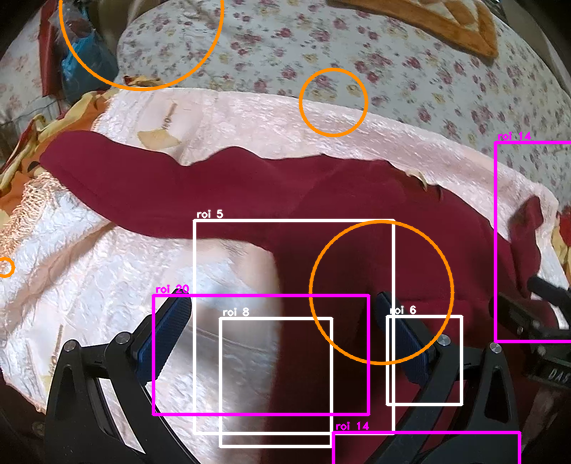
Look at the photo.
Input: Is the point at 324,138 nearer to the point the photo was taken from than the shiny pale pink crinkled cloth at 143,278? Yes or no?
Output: no
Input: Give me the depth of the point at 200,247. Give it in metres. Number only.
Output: 0.202
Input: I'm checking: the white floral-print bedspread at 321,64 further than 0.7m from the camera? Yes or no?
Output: no
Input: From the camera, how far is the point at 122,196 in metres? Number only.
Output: 0.205
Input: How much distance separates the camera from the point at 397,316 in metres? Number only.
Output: 0.091
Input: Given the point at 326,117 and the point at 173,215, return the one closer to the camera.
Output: point at 173,215
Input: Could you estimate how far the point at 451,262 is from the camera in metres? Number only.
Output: 0.183
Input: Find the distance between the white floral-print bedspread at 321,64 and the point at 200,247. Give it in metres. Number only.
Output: 0.369
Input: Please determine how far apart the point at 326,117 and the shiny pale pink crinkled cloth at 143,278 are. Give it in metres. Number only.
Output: 0.332
